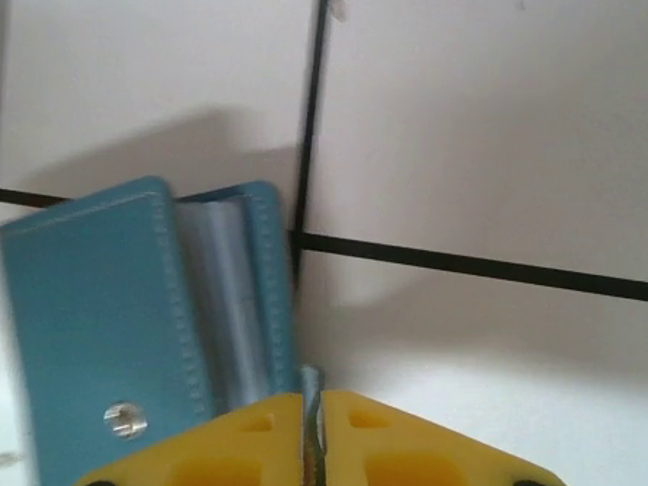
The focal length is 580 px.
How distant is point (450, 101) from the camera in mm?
128

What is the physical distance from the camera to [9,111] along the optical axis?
0.532ft

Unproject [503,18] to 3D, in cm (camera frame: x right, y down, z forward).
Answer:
(3.9, -4.9, 12.4)

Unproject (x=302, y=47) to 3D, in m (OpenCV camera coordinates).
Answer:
(-0.005, -0.047, 0.136)

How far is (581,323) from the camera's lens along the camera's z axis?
125mm

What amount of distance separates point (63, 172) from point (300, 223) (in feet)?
0.236

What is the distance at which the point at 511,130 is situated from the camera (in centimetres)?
12.5

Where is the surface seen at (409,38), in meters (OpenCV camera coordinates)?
(0.020, -0.047, 0.129)

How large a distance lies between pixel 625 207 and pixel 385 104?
55mm

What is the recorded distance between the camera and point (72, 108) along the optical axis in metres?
0.156

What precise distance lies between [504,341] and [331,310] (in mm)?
40

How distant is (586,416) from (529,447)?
14 mm

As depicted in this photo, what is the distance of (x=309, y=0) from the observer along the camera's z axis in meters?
0.135

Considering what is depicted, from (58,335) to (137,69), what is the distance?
7.1 centimetres

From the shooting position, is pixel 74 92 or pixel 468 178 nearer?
pixel 468 178

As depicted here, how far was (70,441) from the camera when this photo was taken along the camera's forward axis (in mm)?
136

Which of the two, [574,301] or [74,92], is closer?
[574,301]

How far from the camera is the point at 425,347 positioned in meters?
0.134

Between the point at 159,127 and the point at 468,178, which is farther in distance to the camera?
the point at 159,127

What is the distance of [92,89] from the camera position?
0.154 m

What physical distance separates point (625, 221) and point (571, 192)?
0.012 metres
